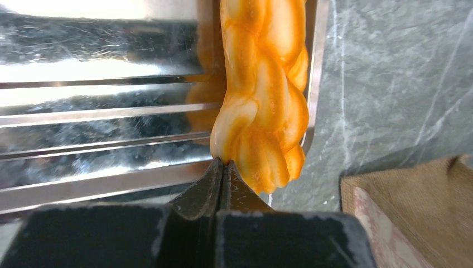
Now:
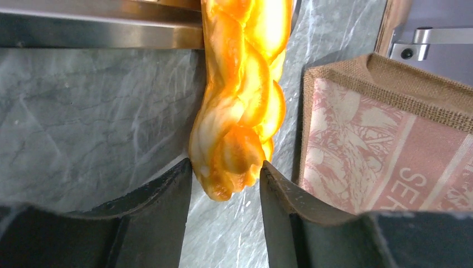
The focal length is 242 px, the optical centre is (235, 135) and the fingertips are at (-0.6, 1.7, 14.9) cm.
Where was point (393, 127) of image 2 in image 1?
out of view
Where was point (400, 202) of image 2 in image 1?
out of view
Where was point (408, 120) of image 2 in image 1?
out of view
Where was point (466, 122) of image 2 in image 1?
out of view
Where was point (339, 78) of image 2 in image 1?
[374, 196]
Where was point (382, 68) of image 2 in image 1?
[467, 180]
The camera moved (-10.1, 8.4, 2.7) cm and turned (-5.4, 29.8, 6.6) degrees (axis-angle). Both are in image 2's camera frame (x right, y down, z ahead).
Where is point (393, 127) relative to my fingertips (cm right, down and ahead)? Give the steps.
Match in image 1: out of view, so can't triangulate
Depth by eye ≈ 21.6 cm
Right of the camera ≈ 14.3 cm
Down from the camera ≈ -0.7 cm
Offset = (right, down, depth) - fingertips = (14.3, -0.7, 21.6) - (-0.6, 1.7, 14.9) = (14.9, -2.4, 6.7) cm
Is that point where the fingertips would close? no
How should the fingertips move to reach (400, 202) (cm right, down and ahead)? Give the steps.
Match in image 1: out of view, so can't triangulate
Depth by eye ≈ 23.7 cm
Right of the camera ≈ 16.3 cm
Down from the camera ≈ 6.7 cm
Offset = (right, down, depth) - fingertips = (16.3, 6.7, 23.7) - (-0.6, 1.7, 14.9) = (16.9, 5.0, 8.8) cm
Is that point where the fingertips would close? no
